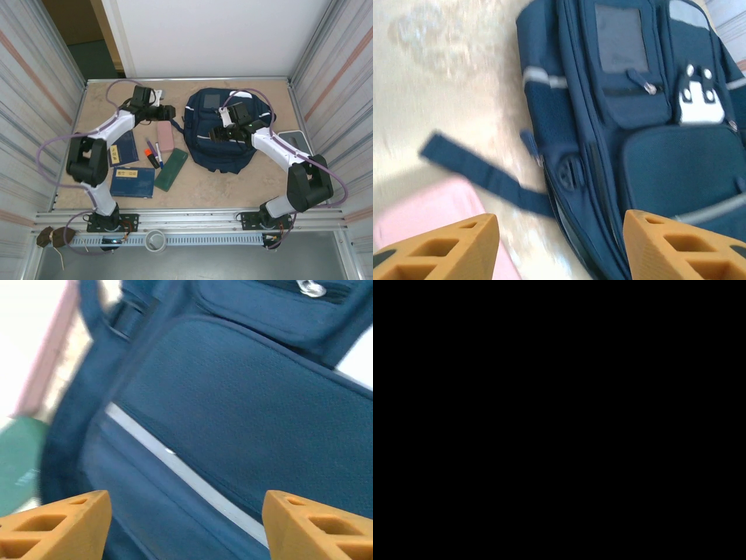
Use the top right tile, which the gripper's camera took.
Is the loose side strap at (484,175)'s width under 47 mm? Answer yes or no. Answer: yes
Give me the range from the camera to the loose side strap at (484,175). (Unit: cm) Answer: 20.7 cm
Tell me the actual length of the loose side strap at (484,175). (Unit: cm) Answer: 13.4 cm
